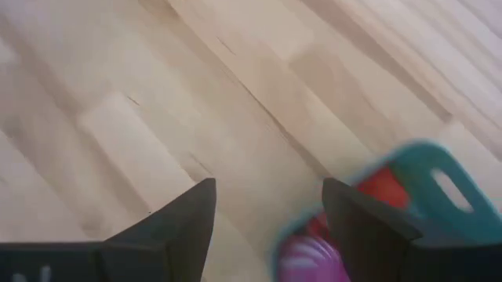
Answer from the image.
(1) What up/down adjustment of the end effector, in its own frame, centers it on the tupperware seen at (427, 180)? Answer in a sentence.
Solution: The gripper should go 43 mm down.
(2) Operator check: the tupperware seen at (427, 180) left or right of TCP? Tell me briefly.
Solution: My answer: right.
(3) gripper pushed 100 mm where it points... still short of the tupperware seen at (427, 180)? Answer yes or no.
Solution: no
